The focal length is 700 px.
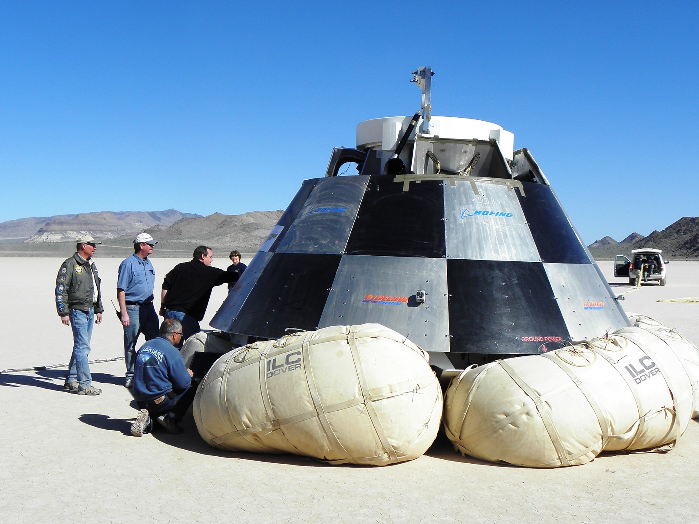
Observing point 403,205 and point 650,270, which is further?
point 650,270

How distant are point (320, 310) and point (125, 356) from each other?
333 cm

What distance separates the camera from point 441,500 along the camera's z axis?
4448 mm

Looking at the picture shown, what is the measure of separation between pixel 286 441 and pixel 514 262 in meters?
2.59

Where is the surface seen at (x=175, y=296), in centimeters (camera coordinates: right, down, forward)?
(-187, 37, 750)

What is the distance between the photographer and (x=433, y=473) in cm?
495

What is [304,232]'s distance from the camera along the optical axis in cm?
678

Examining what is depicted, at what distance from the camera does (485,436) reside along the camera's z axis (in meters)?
5.01

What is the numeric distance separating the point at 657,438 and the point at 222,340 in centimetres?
389

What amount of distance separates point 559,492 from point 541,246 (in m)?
2.52

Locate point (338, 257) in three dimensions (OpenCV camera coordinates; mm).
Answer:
(-100, -43, 6321)

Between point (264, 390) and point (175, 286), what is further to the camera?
point (175, 286)

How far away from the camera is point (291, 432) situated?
488 centimetres

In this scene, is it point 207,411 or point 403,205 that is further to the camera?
point 403,205

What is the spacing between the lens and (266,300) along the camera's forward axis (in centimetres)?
636

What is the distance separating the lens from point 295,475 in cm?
489

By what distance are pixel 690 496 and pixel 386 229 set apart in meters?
3.19

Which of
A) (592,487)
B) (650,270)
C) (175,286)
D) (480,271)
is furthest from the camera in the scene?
(650,270)

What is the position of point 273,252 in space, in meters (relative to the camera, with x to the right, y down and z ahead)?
(-0.76, -0.10, 7.01)

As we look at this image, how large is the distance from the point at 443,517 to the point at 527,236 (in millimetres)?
3061

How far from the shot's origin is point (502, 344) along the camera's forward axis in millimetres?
5614

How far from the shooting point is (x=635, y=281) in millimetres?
31473

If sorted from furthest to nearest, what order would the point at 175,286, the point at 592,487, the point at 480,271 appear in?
the point at 175,286, the point at 480,271, the point at 592,487
